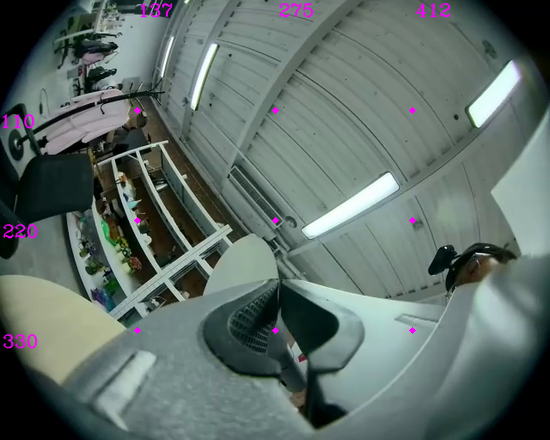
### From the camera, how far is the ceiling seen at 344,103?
3 ft

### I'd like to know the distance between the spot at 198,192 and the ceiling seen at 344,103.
9 ft

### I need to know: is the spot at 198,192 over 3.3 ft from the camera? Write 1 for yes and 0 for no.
1

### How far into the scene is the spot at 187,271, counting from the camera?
5 ft

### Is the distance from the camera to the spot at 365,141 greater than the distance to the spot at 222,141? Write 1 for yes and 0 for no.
0

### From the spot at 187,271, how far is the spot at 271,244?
5 ft

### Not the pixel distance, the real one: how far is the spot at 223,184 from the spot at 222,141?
3 ft

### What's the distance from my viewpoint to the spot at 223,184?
8 ft

